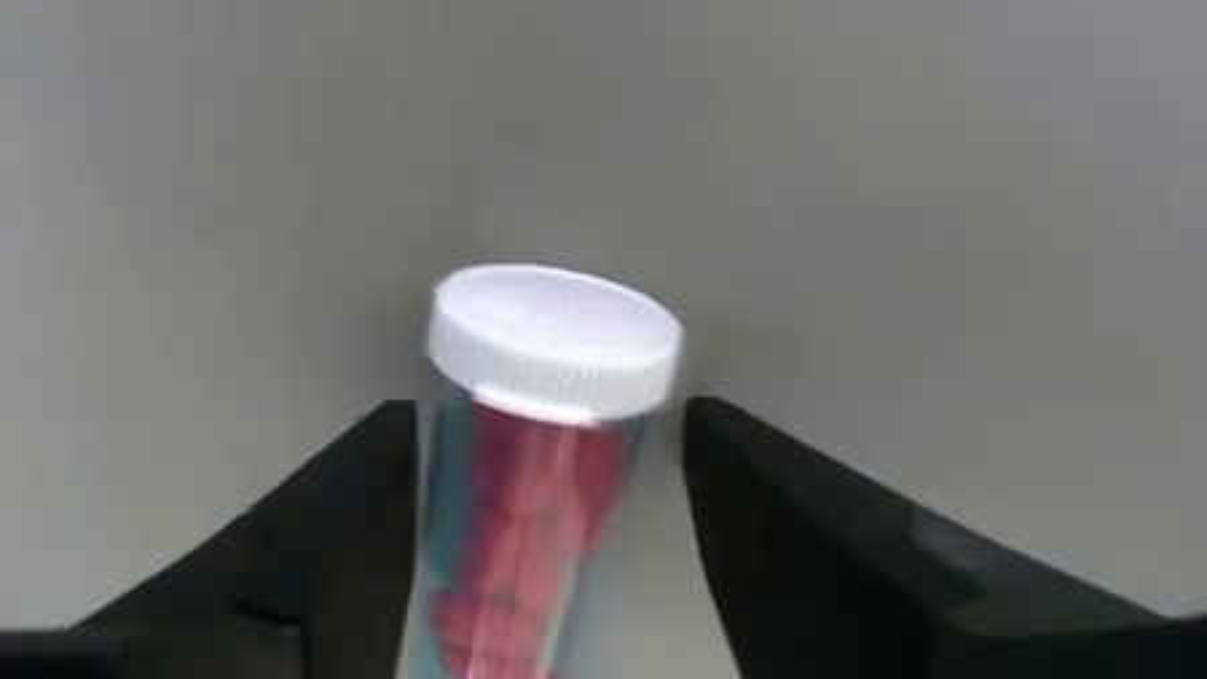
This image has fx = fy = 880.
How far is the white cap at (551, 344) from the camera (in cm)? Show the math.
Actual size ~ 2.5 cm
Opposite edges: (432, 321), (674, 369)
Apparent size = sqrt((674 - 432)**2 + (369 - 321)**2) = 247 px
Distance = focal length * actual size / apparent size = 880 * 2.5 / 247 = 8.9 cm
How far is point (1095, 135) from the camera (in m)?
0.09
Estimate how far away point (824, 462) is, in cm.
8.6
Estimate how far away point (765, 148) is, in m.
0.10
